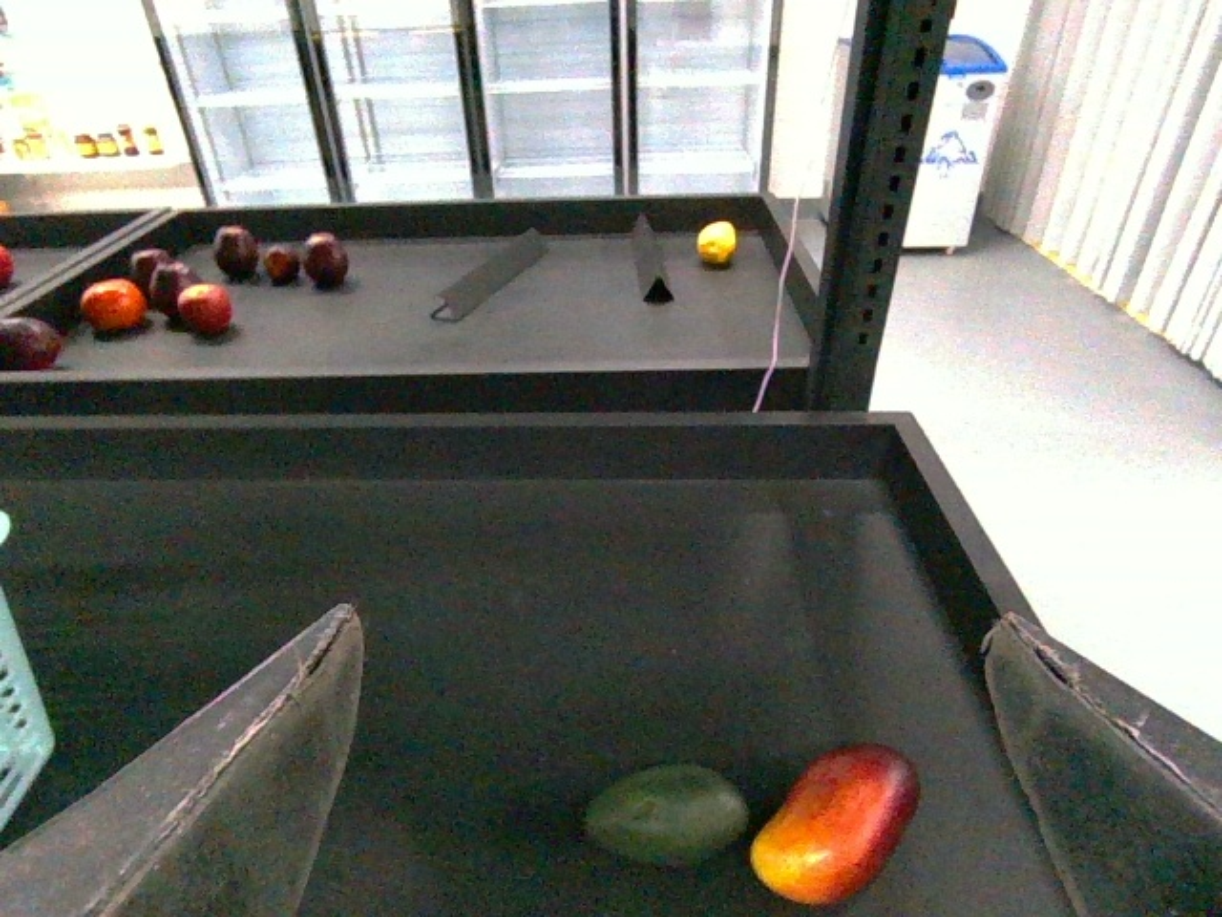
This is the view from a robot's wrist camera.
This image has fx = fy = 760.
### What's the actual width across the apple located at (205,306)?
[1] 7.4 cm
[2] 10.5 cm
1

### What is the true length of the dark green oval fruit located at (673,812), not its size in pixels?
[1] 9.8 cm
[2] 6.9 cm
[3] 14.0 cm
1

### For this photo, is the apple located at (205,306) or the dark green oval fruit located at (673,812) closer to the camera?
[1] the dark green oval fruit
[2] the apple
1

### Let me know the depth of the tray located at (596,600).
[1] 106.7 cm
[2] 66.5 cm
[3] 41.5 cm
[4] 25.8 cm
2

